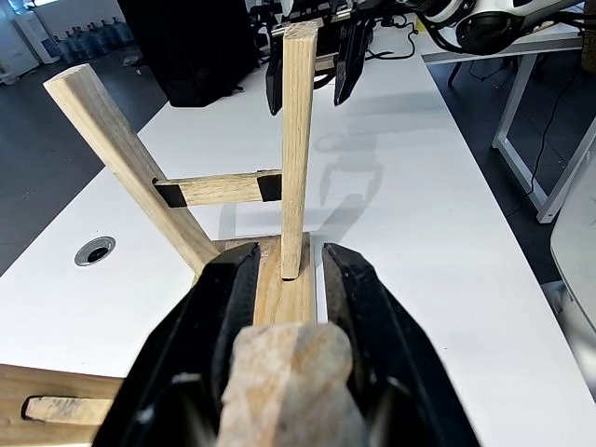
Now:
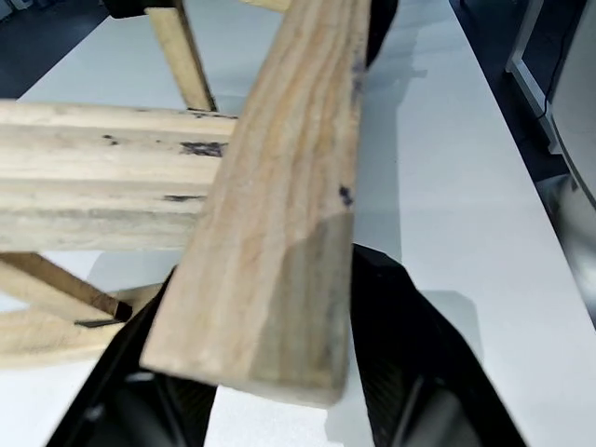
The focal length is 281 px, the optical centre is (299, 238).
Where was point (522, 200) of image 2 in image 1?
[534, 301]
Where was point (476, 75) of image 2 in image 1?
[485, 191]
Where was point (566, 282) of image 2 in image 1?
[572, 369]
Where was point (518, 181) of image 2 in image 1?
[529, 285]
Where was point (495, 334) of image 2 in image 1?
[528, 409]
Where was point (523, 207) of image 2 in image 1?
[536, 307]
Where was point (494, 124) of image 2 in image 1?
[505, 235]
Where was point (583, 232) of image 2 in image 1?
[580, 331]
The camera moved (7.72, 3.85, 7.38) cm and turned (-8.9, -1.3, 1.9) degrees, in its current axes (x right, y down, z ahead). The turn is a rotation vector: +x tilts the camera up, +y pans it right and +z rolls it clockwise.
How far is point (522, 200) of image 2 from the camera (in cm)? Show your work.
Same point in image 1: (534, 301)
Lens distortion: small
With the camera's turn undone = (534, 301) rotated by (8.9, 1.3, -1.9) degrees = (541, 249)
Parallax in y = 249 − 200 = 49 px
Pixels from centre = 249 − 238 = 11 px
Depth = (focal length × move down − pixels from centre × move ahead) / parallax = (281 × 3.85 − 11 × 7.38) / 49 = (1081.85 − 81.18) / 49 = 1000.67 / 49 = 20.4 cm
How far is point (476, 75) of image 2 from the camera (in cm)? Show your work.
Same point in image 1: (485, 191)
Lens distortion: small
With the camera's turn undone = (485, 191) rotated by (8.9, 1.3, -1.9) degrees = (500, 137)
Parallax in y = 137 − 75 = 62 px
Pixels from centre = 137 − 238 = -101 px
Depth = (focal length × move down − pixels from centre × move ahead) / parallax = (281 × 3.85 − (-101) × 7.38) / 62 = (1081.85 − (-745.38)) / 62 = 1827.23 / 62 = 29.5 cm
